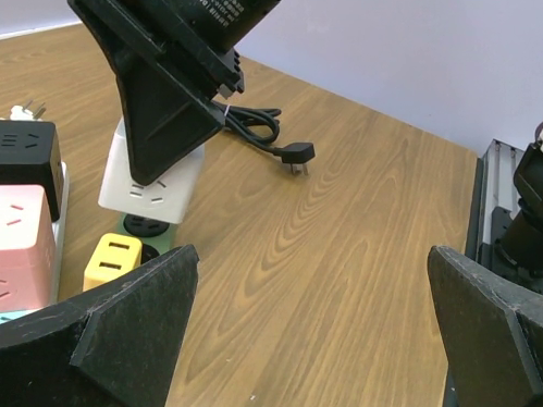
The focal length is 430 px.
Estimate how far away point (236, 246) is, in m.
0.416
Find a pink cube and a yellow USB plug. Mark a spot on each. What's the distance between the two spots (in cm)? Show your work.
Pink cube: pixel (15, 231), depth: about 25.3 cm
Yellow USB plug: pixel (116, 255), depth: about 27.0 cm
Gap in the image plane: about 5.5 cm
Depth gap = 27.0 - 25.3 = 1.7 cm
Total distance = sqrt(gap in the image plane^2 + depth gap^2) = sqrt(5.5^2 + 1.7^2) = 5.8 cm
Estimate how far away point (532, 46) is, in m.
0.663
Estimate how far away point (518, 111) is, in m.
0.721
